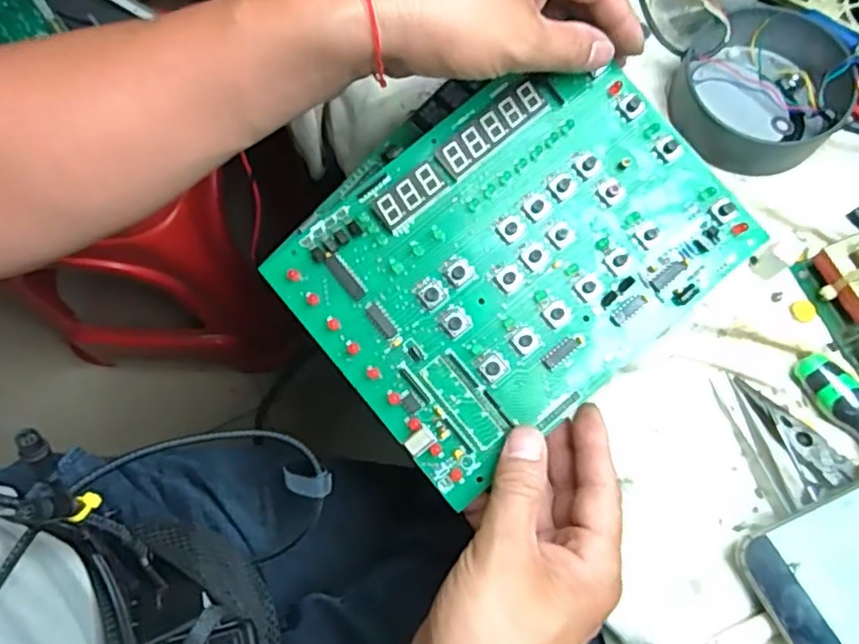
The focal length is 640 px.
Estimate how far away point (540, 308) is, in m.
0.33
